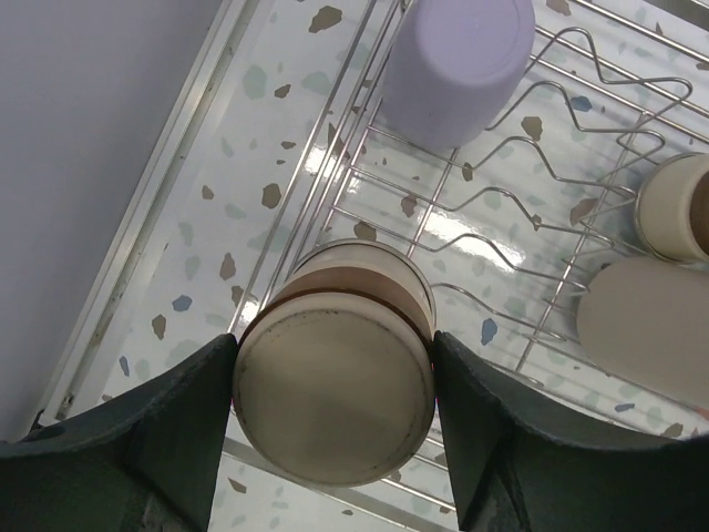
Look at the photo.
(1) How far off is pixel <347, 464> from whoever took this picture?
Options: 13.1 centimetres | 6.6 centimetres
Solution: 13.1 centimetres
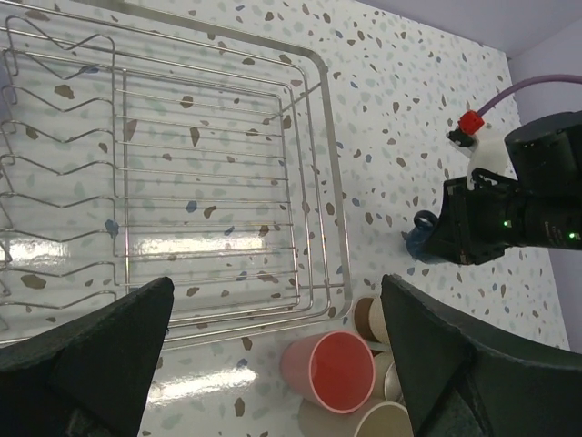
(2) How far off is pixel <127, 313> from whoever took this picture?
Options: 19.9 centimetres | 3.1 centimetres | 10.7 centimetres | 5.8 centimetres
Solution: 10.7 centimetres
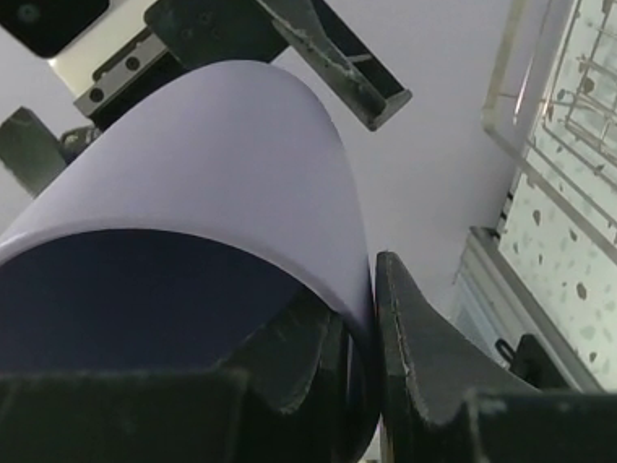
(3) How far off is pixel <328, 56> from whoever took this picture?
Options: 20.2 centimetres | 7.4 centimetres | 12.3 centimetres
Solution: 20.2 centimetres
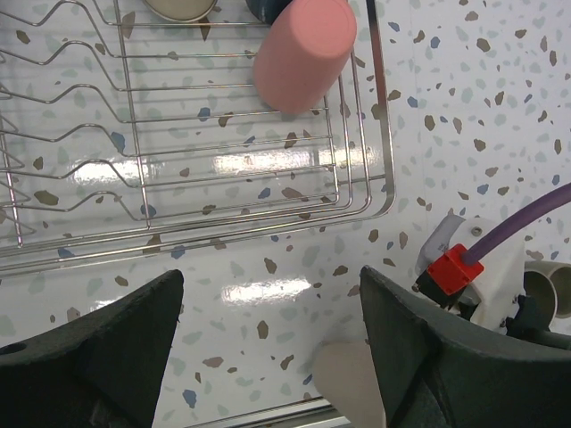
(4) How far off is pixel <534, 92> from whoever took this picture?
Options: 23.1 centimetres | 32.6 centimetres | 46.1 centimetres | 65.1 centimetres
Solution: 46.1 centimetres
